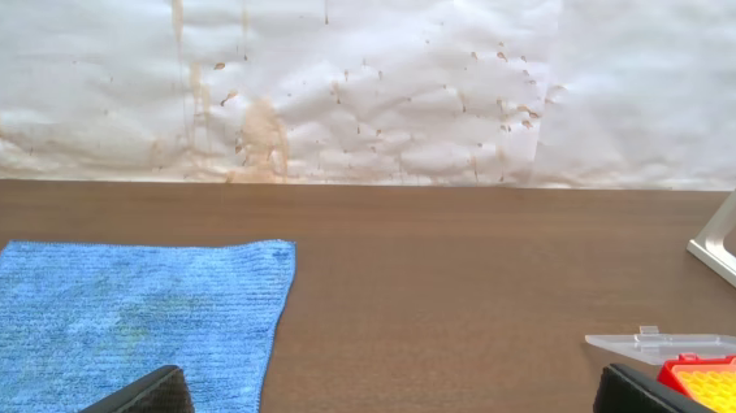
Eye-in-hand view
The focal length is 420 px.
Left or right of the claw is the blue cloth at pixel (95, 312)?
Left
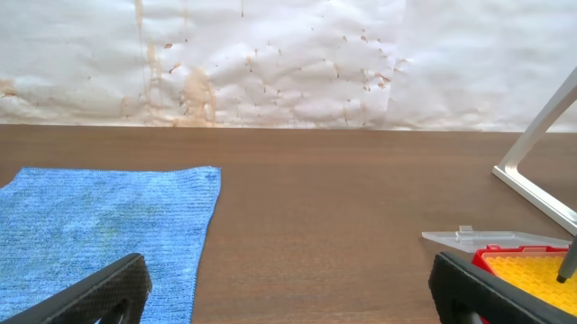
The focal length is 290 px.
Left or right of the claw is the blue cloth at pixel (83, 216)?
Left
